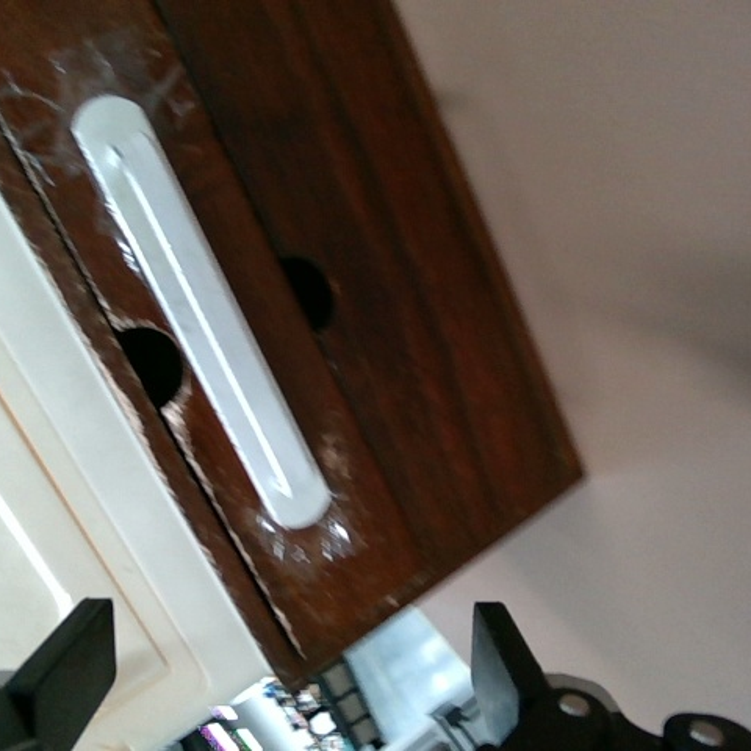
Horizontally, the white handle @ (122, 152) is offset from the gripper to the left.
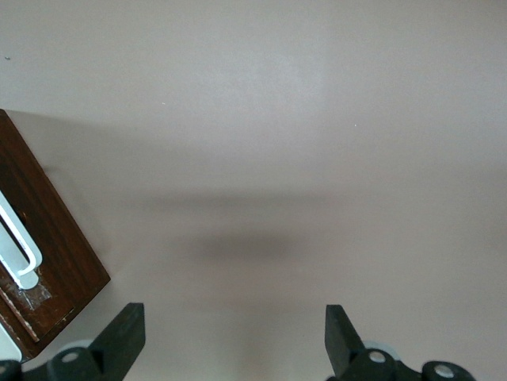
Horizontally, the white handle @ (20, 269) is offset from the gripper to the left.
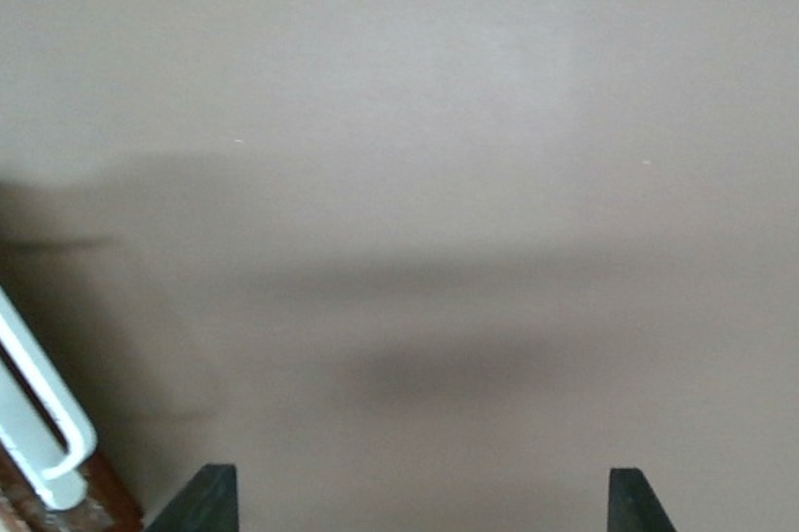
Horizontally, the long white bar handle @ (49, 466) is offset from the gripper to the left.
